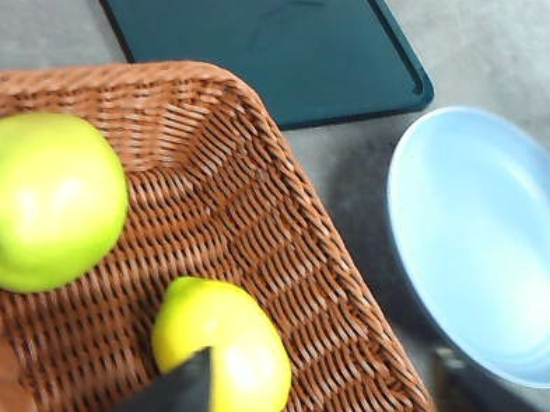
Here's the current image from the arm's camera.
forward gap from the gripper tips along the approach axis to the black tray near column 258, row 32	0.408 meters
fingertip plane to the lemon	0.144 meters
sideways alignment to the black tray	left 0.052 meters
